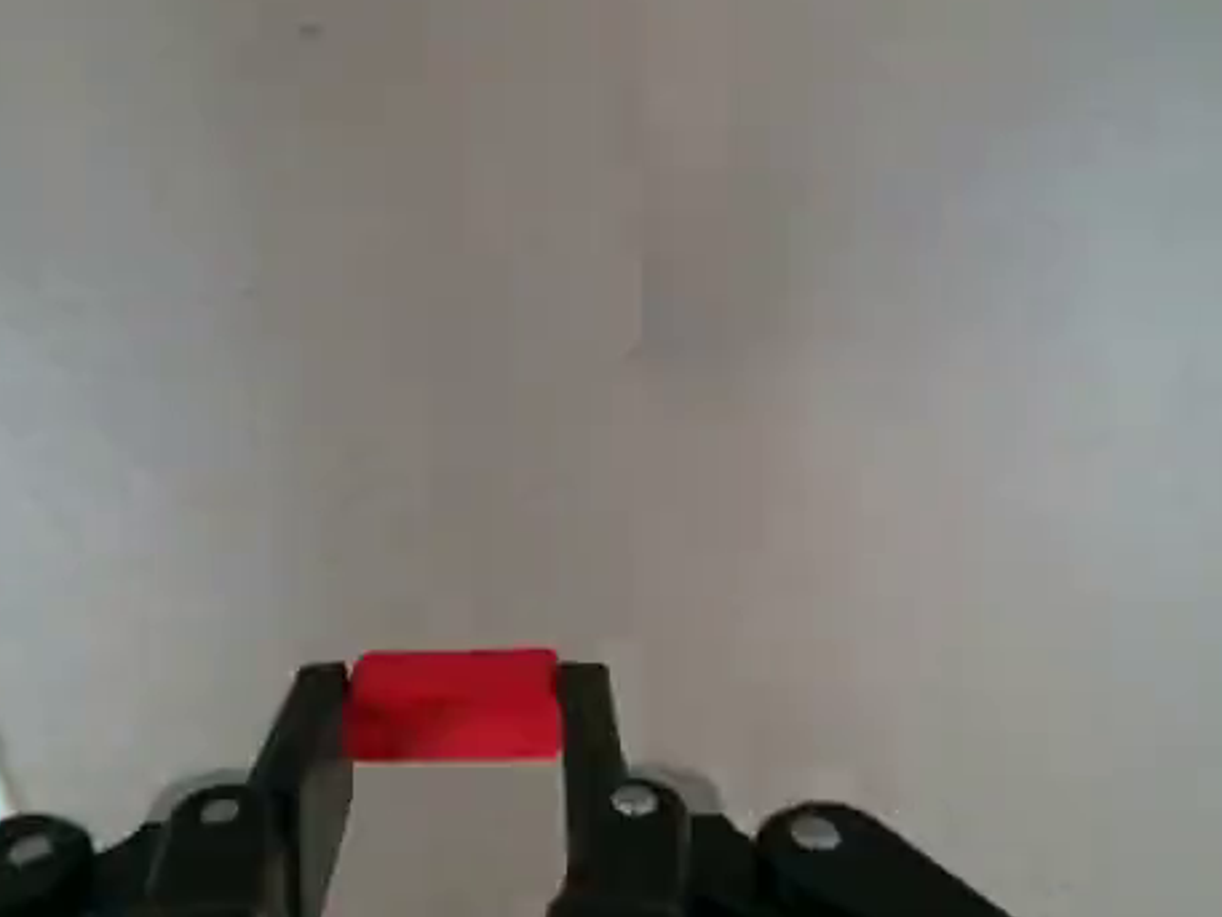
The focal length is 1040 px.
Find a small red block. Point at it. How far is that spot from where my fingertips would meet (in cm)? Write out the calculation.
Where the fingertips would meet: at (460, 707), depth ≈ 15.6 cm
Small red block: at (421, 707), depth ≈ 14.7 cm
Ahead = object depth − fingertip depth = 14.7 − 15.6 = -0.9 cm
Right of the fingertips ≈ -0.5 cm
Down from the fingertips ≈ -0.3 cm
Total distance = √(ahead² + right² + down²) = √((-0.9)² + (-0.5)² + (-0.3)²) = 1.1 cm
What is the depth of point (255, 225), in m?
0.23
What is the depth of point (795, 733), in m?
0.26
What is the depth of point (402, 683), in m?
0.15
